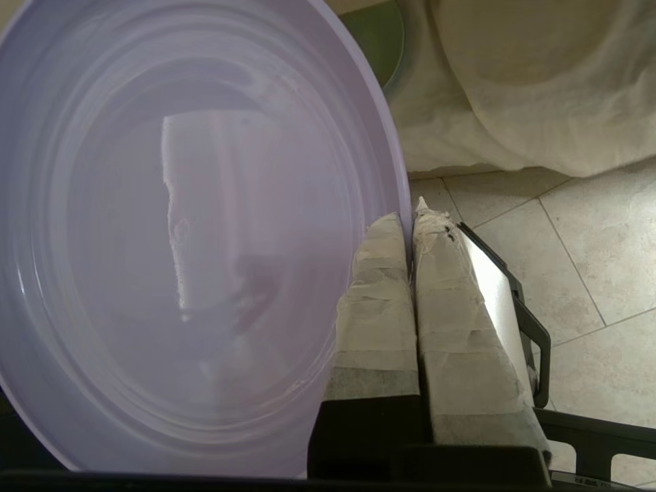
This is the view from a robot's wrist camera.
How far back is pixel 562,305 relative to pixel 29,249, as seen by the camera? I need it in m.
Answer:
~0.767 meters
How far back is pixel 499,67 relative to the lilac plate at pixel 165,231, as seen by the camera? I need it in m.
Answer:
~0.393 meters
How far back is pixel 50,184 relative to pixel 202,39, as seen by the camera? I need it in m.
Answer:
~0.031 meters
How far back is pixel 490,169 relative to pixel 522,324, as seen by the camera? I need it in m.
Answer:
~0.209 meters
Distance between pixel 522,324 and the lilac plate at pixel 165,231 please
I need it in m.
Answer:
~0.752 meters
Please compute the straight-line distance between pixel 562,305 and pixel 50,184. I need it in m.
Answer:
~1.026 meters
